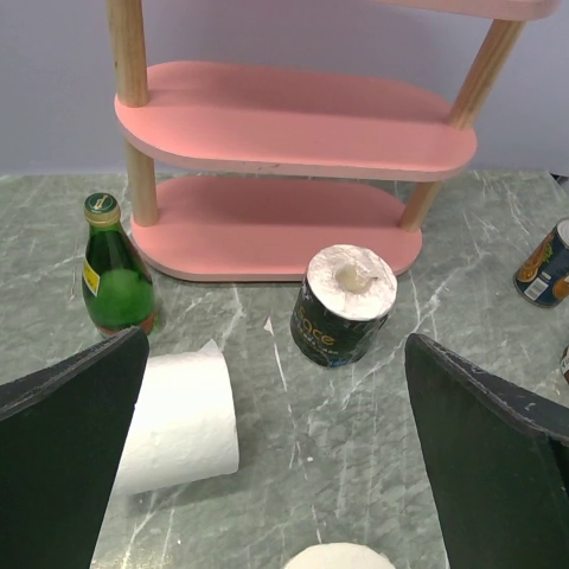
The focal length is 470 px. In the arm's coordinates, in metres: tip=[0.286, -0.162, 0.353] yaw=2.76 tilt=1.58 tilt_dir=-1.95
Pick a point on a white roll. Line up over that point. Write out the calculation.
White roll: pixel (181, 439)
Going straight down, the gripper lands at: (212, 552)
Error right in the picture ~ -0.037 m
Error up in the picture ~ 0.060 m
Picture right, in the arm's axes = (cos(yaw), sin(yaw)) = (cos(2.76), sin(2.76)) = (-0.928, 0.372)
Picture up, in the arm's axes = (-sin(yaw), cos(yaw)) = (-0.372, -0.928)
Move = error right * picture right + error up * picture up = -0.037 * (-0.928, 0.372) + 0.060 * (-0.372, -0.928) = (0.012, -0.069) m
Goal = tip + move = (0.286, -0.162) + (0.012, -0.069) = (0.298, -0.231) m
Length of the move = sqrt(0.012**2 + (-0.069)**2) = 0.070 m
Lined up before the move (within 0.02 m)? 0.070 >= 0.02, so no
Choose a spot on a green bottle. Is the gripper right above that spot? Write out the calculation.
Green bottle: pixel (119, 291)
Going straight down, the gripper lands at: (212, 552)
Error right in the picture ~ -0.118 m
Error up in the picture ~ 0.197 m
Picture right, in the arm's axes = (cos(yaw), sin(yaw)) = (cos(2.76), sin(2.76)) = (-0.928, 0.372)
Picture up, in the arm's axes = (-sin(yaw), cos(yaw)) = (-0.372, -0.928)
Move = error right * picture right + error up * picture up = -0.118 * (-0.928, 0.372) + 0.197 * (-0.372, -0.928) = (0.036, -0.227) m
Goal = tip + move = (0.286, -0.162) + (0.036, -0.227) = (0.322, -0.389) m
Length of the move = sqrt(0.036**2 + (-0.227)**2) = 0.230 m
Lined up (within 0.02 m)? 0.230 >= 0.02, so no
